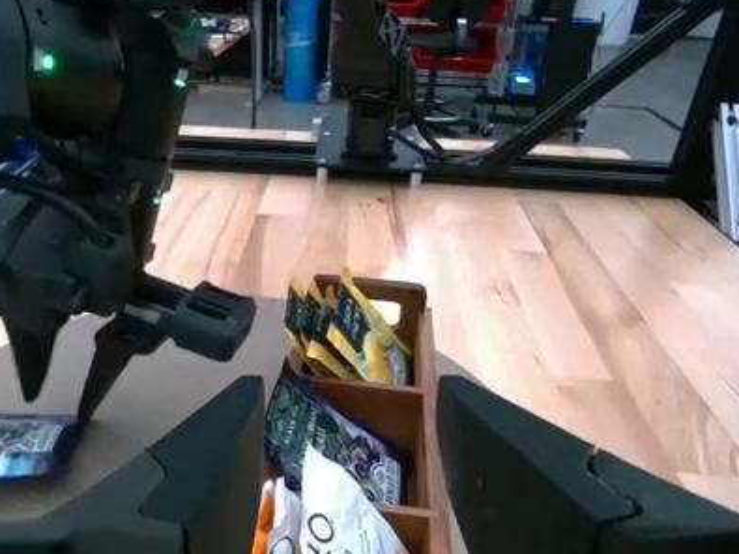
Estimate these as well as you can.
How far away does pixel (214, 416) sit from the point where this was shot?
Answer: Around 8.5 cm
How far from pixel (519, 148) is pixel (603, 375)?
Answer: Around 35.9 cm
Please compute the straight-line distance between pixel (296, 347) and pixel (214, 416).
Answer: Around 22.4 cm
